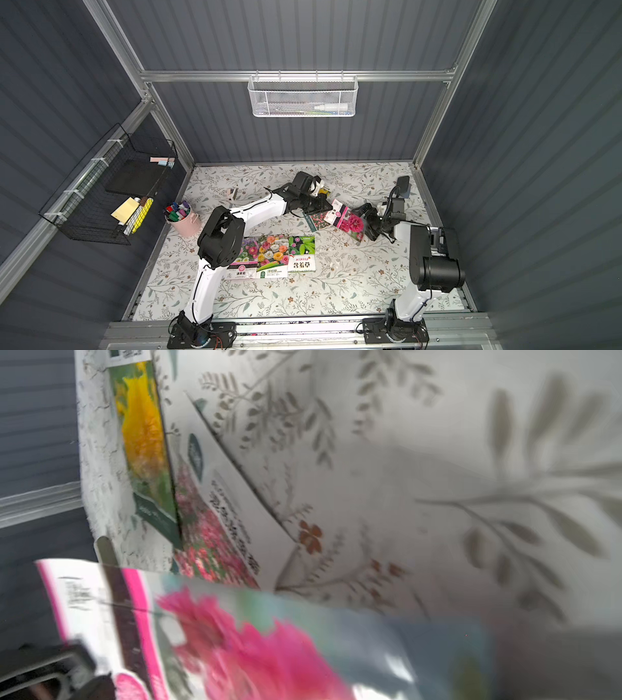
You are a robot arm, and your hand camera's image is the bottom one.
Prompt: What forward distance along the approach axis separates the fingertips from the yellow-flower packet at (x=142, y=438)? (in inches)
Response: 8.2

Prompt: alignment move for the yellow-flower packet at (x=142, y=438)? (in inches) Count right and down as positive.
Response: (-4.7, -0.2)

